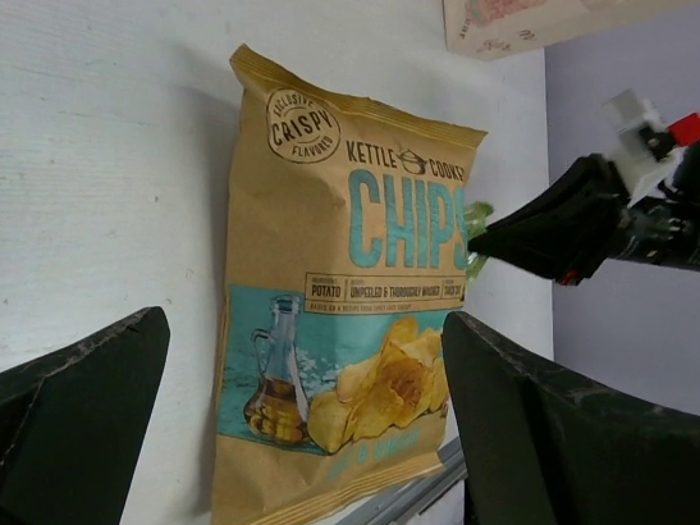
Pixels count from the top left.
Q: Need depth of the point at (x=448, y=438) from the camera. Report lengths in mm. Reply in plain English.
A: Measured from the camera, the point at (x=448, y=438) is 518 mm away.
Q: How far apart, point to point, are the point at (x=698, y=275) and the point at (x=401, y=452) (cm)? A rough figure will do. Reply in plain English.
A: A straight line from the point at (x=698, y=275) to the point at (x=401, y=452) would be 60 cm long.
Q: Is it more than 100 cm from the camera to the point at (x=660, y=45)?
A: no
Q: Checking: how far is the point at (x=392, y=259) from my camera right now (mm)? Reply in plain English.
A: In camera coordinates, the point at (x=392, y=259) has a depth of 288 mm.
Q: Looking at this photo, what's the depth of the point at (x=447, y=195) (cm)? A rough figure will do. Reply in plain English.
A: The camera sees the point at (x=447, y=195) at a depth of 32 cm.
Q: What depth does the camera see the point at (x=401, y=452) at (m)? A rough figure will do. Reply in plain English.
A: The depth of the point at (x=401, y=452) is 0.34 m.
